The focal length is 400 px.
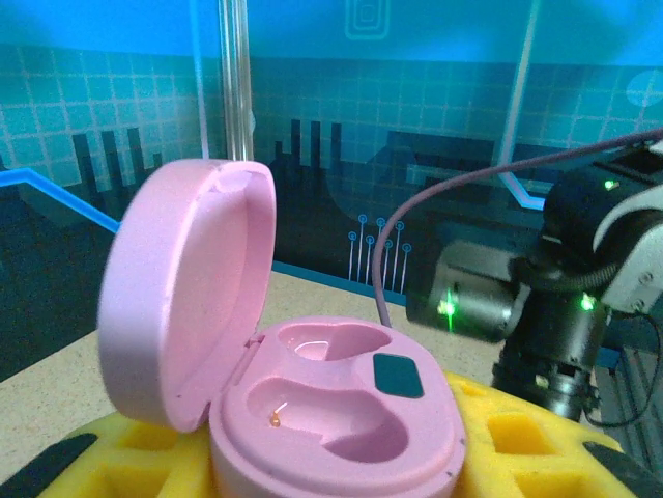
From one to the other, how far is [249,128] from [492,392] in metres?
0.799

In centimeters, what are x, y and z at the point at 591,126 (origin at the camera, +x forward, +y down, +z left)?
(55.5, -17.0, -36.1)

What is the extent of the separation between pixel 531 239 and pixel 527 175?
1.290 feet

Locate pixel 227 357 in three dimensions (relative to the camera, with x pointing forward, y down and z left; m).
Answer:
(0.076, 0.021, 0.020)

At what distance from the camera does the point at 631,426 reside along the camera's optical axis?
492mm

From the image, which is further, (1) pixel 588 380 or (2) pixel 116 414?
(1) pixel 588 380

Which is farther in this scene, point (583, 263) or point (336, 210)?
point (336, 210)

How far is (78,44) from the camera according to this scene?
527 millimetres

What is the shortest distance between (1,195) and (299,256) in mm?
516

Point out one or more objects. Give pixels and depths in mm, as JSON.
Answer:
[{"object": "open pink case", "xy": [312, 398], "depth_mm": 66}]

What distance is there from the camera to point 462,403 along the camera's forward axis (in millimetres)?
70

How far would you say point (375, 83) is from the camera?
0.669 metres

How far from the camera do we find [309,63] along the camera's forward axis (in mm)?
710

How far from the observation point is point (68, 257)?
0.573 m

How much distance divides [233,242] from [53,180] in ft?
1.898

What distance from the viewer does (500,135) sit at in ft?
2.002

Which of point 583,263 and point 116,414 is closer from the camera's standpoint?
point 116,414

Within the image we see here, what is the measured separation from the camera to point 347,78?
2.256ft
